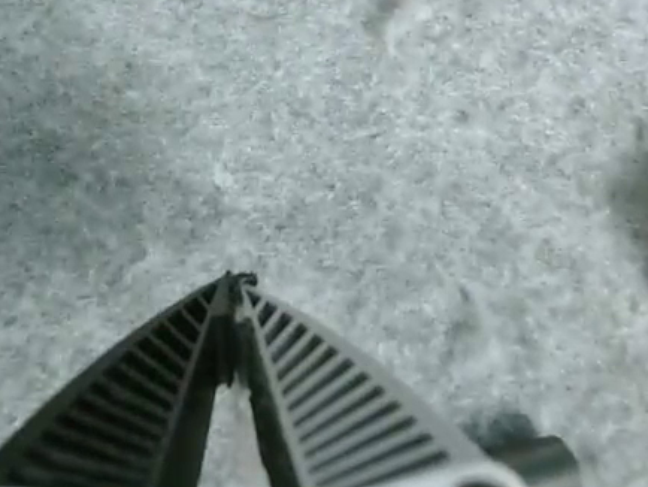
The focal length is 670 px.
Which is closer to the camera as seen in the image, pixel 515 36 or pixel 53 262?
pixel 53 262

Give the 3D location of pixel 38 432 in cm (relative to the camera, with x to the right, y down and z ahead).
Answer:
(-3.8, 2.5, 8.8)

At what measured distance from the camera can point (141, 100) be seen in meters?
0.197

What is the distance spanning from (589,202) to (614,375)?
53 millimetres

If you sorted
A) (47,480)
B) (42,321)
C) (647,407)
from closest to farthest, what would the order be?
(47,480) → (42,321) → (647,407)

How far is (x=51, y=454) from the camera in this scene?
8.5 cm

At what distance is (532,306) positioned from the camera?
20.8 centimetres

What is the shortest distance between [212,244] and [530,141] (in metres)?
0.108

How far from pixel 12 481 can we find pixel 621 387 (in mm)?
178

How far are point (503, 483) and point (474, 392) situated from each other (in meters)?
0.121

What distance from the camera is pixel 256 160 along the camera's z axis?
0.656 ft

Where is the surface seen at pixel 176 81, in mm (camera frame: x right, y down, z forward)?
(-45, -49, 200)

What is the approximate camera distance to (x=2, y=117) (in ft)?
0.613

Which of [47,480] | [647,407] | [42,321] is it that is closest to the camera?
[47,480]

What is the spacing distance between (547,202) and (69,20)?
0.521 feet

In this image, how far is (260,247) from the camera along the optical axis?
0.636 ft

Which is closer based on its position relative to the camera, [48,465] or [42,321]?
[48,465]

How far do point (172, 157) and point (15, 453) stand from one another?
0.122m

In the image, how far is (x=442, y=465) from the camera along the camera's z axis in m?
0.084

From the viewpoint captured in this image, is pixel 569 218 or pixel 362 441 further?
pixel 569 218

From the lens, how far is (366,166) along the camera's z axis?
20.7cm

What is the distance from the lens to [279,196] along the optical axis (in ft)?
0.652

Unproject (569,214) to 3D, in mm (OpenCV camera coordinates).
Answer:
(76, -9, 218)
